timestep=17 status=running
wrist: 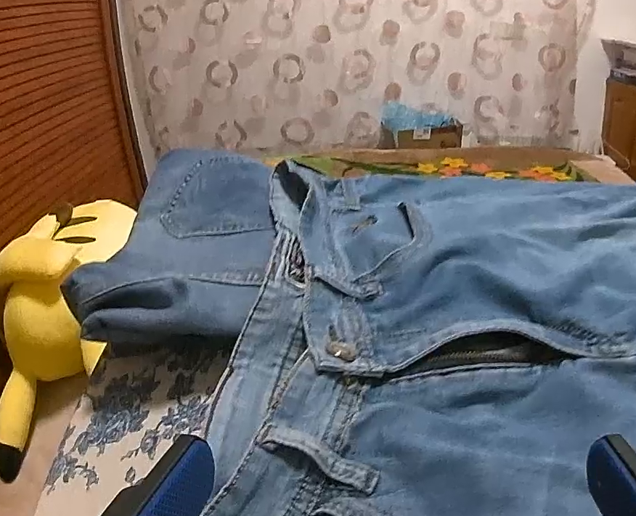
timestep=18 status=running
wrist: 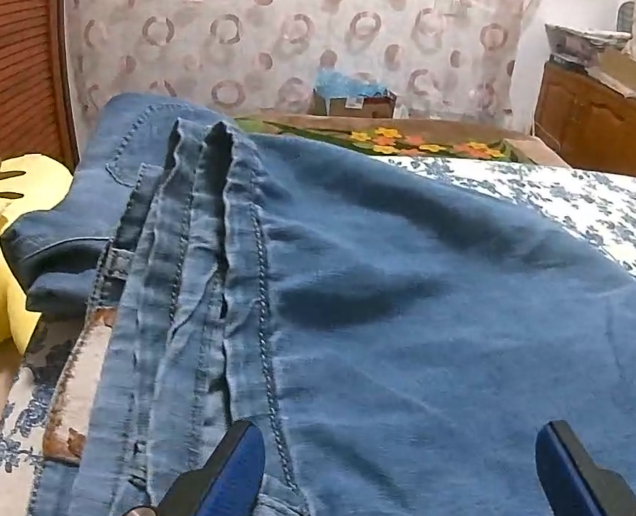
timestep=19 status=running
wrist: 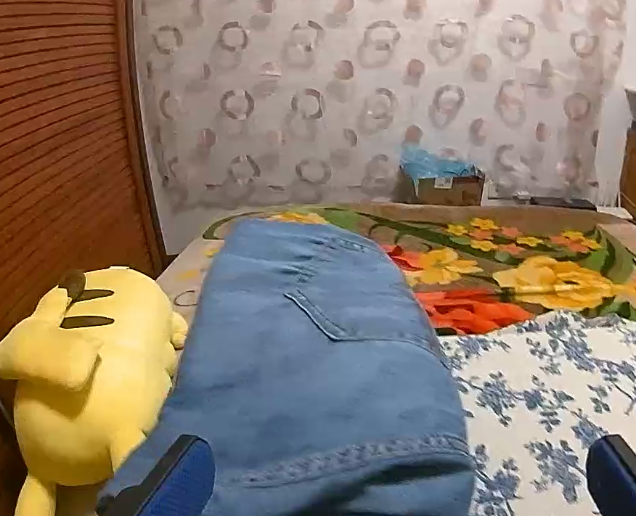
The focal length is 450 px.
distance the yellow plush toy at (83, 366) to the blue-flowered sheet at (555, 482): 47.6 cm
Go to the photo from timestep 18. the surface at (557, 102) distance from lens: 190.1 cm
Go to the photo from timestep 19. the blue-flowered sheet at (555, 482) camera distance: 24.2 cm
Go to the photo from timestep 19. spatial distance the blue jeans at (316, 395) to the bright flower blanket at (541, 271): 97.4 cm
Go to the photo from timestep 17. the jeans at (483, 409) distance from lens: 21.3 cm
